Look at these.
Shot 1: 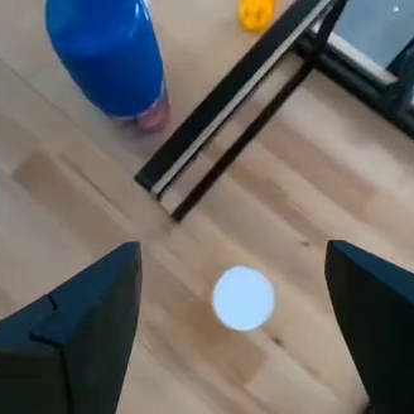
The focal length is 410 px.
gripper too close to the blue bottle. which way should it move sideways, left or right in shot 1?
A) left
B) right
B
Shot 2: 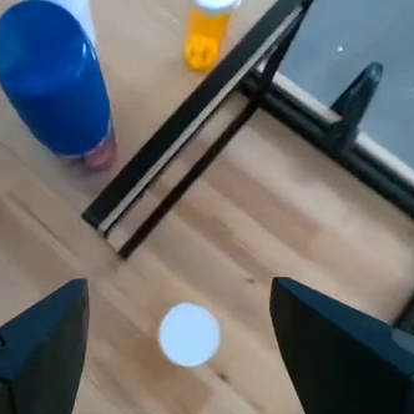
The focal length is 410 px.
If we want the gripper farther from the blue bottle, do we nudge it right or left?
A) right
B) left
A
